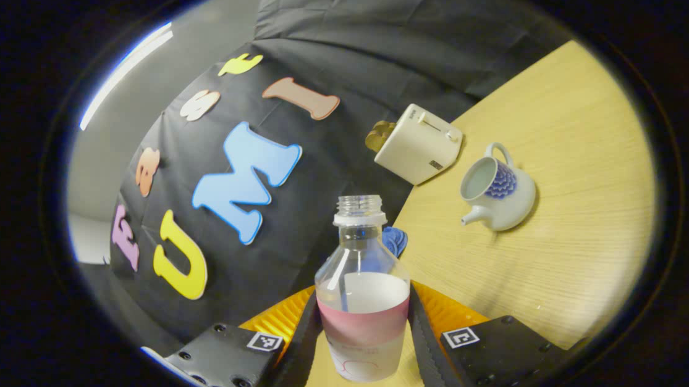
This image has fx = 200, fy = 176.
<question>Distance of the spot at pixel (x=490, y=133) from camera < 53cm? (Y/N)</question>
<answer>Y</answer>
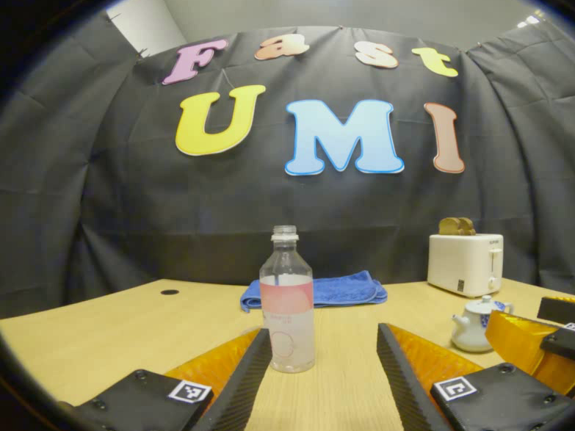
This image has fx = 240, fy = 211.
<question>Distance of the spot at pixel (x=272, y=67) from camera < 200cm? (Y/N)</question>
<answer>Y</answer>
